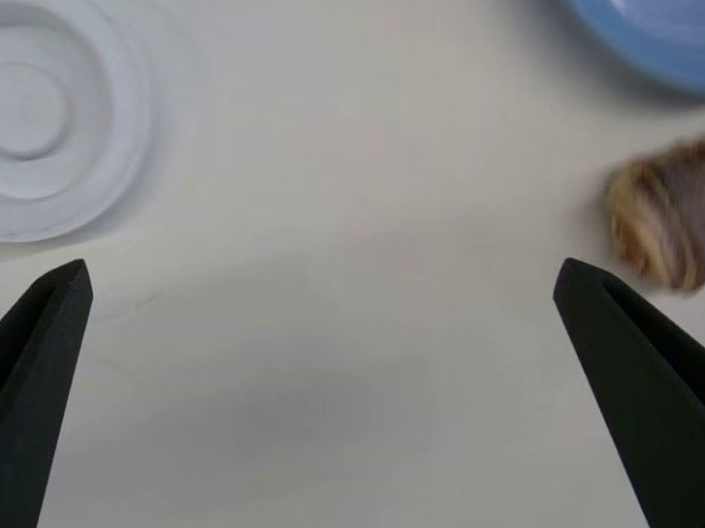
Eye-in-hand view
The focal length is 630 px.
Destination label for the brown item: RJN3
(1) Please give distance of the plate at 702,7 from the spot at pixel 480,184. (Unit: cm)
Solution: Roughly 13.6 cm.
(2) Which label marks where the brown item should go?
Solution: Label RJN3
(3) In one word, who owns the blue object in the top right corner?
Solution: Unknown
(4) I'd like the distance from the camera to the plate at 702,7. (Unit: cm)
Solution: Roughly 32.6 cm from the viewpoint.
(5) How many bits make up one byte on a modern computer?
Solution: Eight bits
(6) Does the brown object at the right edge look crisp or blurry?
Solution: The brown object looks blurry.
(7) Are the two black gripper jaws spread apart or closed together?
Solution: The two black jaws are spread apart.
